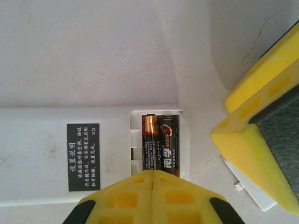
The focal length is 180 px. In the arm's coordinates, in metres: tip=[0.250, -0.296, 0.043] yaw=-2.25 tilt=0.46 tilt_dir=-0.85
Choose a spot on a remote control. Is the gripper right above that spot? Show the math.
Remote control: at (33, 140)
Spot straight below the gripper: (151, 173)
Gap right in the image ≈ -0.063 m
Gap up in the image ≈ 0.021 m
Image right, in the arm's axes = (cos(yaw), sin(yaw)) = (cos(-2.25), sin(-2.25)) = (-0.628, -0.778)
Image up, in the arm's axes = (-sin(yaw), cos(yaw)) = (0.778, -0.628)
Move = gap right × image right + gap up × image up = -0.063 × (-0.628, -0.778) + 0.021 × (0.778, -0.628) = (0.056, 0.036) m
New position = tip + move = (0.250, -0.296) + (0.056, 0.036) = (0.306, -0.260) m
Length of the move = √(0.056² + 0.036²) = 0.067 m
Lined up (within 0.02 m)? 0.067 ≥ 0.02, so no
